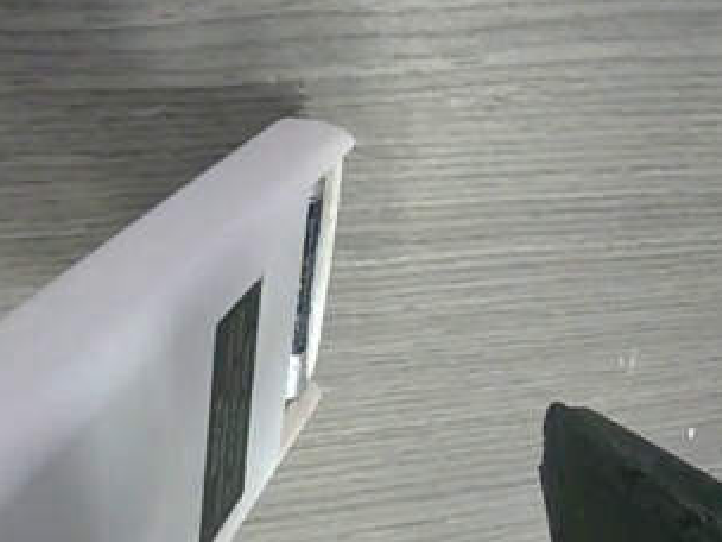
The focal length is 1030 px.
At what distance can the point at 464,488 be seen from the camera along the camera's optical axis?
237mm

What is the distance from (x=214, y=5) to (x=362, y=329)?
0.072m

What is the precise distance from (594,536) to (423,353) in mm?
91

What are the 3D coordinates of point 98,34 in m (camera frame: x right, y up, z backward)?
(-0.042, 0.038, -0.162)

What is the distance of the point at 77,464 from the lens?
88mm

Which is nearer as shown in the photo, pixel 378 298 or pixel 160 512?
pixel 160 512

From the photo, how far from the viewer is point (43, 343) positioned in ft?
0.309

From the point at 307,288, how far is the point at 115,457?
2.91 inches

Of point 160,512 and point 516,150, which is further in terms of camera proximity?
point 516,150

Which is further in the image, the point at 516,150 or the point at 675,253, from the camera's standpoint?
the point at 675,253

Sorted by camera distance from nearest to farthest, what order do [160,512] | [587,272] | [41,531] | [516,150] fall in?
1. [41,531]
2. [160,512]
3. [516,150]
4. [587,272]

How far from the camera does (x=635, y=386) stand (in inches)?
9.52

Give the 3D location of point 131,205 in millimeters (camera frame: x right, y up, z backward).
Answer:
(-40, 11, -177)

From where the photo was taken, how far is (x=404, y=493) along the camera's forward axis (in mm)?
231

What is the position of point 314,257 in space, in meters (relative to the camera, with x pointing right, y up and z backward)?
(-0.008, 0.002, -0.168)

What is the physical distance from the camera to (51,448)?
0.273ft

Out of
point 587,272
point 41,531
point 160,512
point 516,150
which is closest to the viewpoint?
point 41,531

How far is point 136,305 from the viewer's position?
10.3 cm

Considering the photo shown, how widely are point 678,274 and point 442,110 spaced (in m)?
0.074

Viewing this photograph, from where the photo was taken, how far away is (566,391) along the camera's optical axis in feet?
0.770

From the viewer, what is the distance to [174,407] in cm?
11.0

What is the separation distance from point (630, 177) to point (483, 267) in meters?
0.035
